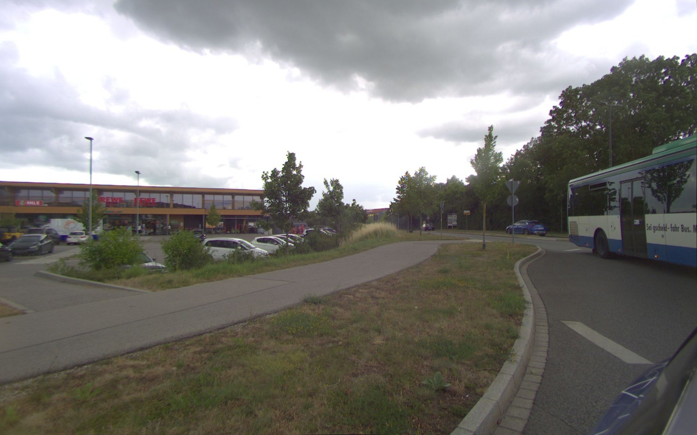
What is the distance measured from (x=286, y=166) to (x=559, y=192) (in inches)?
1348

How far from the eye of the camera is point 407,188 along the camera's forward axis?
3419cm

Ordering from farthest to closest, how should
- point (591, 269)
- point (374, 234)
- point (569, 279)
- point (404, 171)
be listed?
point (404, 171)
point (374, 234)
point (591, 269)
point (569, 279)

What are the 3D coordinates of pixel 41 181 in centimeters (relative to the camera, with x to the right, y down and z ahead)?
(-4766, -477, 5673)

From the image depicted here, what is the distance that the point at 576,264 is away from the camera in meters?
10.6

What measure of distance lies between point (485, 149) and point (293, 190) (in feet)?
30.9

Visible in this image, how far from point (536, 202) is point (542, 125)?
9602 millimetres

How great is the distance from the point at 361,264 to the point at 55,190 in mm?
68101

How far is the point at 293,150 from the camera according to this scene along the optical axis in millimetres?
19550

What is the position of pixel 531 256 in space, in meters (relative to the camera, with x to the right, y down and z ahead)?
(6.47, 1.43, 12.44)

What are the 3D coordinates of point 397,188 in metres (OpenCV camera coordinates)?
(5.96, -2.63, 39.80)

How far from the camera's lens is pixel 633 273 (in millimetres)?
8753

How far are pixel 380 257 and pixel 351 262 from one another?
173cm

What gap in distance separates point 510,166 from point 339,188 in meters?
34.5

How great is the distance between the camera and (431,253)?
43.6 feet

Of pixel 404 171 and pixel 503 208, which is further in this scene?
pixel 503 208

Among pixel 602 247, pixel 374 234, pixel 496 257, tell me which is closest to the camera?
pixel 496 257

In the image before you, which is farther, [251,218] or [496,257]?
[251,218]

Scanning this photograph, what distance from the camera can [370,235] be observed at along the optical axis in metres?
25.6

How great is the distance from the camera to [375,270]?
9243 mm

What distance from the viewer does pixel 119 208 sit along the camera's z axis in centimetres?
5539

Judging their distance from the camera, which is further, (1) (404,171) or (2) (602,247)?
(1) (404,171)

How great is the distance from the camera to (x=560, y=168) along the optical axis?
3930cm
